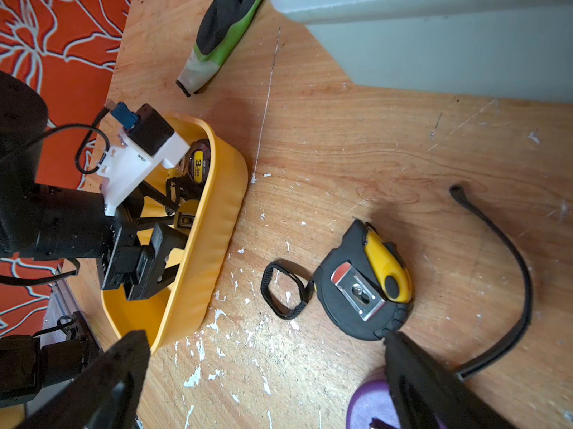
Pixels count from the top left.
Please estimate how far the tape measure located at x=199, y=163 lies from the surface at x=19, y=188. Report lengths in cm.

14.8 centimetres

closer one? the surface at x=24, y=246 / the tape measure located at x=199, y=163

the surface at x=24, y=246

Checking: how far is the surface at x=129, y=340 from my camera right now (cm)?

8.3 centimetres

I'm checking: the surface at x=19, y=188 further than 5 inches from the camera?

yep

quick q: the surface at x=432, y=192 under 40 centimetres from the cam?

yep

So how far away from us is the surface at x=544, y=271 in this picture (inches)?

5.8 inches

